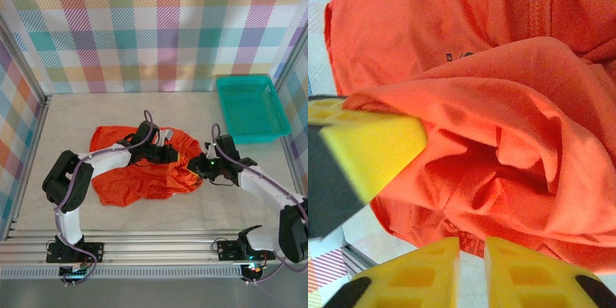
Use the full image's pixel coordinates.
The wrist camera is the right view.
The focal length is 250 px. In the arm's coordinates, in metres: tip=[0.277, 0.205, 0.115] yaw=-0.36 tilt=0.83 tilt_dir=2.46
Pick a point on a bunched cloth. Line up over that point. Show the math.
Bunched cloth: at (534, 96)
Going straight down, the gripper lands at: (546, 206)
Offset right in the image ≈ 0.002 m
Offset up in the image ≈ 0.055 m
Image right, in the arm's axes = (cos(yaw), sin(yaw)) = (cos(-0.36), sin(-0.36)) = (0.936, -0.352)
Image up, in the arm's axes = (-sin(yaw), cos(yaw)) = (0.352, 0.936)
Move = offset right × image right + offset up × image up = 0.002 × (0.936, -0.352) + 0.055 × (0.352, 0.936) = (0.021, 0.051) m
New position = tip + move = (0.277, 0.205) + (0.021, 0.051) = (0.298, 0.256) m
Length of the move = √(0.021² + 0.051²) = 0.055 m
Lined up to begin with (within 0.02 m)? 0.055 ≥ 0.02, so no
